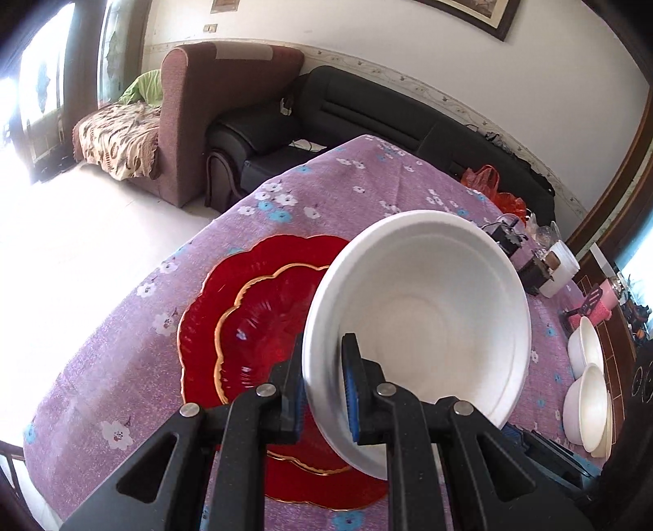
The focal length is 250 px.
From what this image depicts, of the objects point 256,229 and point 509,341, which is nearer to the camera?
point 509,341

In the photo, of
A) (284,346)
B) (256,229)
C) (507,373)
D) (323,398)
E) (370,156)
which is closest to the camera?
(323,398)

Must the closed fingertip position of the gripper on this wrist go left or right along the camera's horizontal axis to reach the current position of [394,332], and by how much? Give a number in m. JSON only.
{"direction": "right", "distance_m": 0.041}

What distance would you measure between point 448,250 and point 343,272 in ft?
0.22

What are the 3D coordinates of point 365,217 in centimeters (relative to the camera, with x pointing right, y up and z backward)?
(5.3, 7.7, -33.0)

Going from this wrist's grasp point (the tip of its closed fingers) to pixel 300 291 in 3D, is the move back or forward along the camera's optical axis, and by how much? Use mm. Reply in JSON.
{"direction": "forward", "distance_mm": 68}

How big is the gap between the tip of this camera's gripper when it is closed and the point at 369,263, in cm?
4.8

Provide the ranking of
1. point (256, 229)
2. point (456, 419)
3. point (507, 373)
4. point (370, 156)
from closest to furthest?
point (456, 419) → point (507, 373) → point (256, 229) → point (370, 156)

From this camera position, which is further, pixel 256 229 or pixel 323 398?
pixel 256 229

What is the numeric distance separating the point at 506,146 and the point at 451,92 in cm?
49.7

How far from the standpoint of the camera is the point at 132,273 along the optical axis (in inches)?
36.96

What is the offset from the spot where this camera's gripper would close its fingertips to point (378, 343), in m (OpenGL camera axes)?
(0.031, -0.005, -0.009)

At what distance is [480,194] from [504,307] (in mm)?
597

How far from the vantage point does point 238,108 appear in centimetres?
108.1

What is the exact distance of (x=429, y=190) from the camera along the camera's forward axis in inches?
18.96

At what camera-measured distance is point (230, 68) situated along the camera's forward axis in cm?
82.0

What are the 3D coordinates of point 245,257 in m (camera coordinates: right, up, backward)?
(-0.060, 0.013, -0.180)

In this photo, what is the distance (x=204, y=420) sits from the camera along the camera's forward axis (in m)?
0.07

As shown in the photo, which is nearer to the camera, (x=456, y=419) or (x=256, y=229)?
(x=456, y=419)

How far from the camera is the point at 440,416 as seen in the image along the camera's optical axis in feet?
0.22

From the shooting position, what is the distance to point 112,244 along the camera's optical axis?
979 mm

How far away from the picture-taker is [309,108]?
1242 mm

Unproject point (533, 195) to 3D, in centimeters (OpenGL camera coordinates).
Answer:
(126.4, 48.5, -108.2)

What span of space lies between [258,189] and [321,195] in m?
0.08

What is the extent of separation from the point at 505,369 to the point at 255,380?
0.16 m

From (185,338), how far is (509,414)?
0.639ft

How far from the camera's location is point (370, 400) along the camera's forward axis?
7.5 cm
